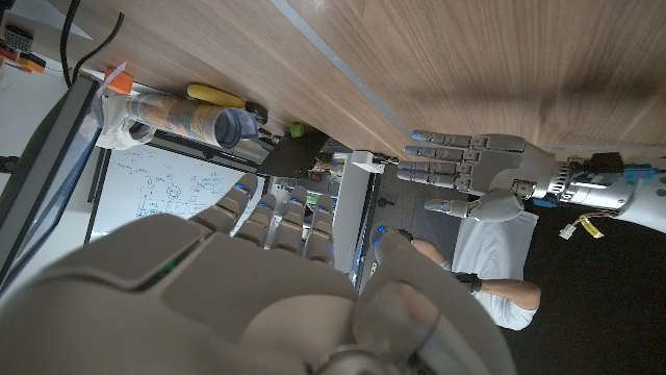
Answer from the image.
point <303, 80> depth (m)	0.440
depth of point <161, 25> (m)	0.367
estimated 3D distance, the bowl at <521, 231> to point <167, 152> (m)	Bowl not found.
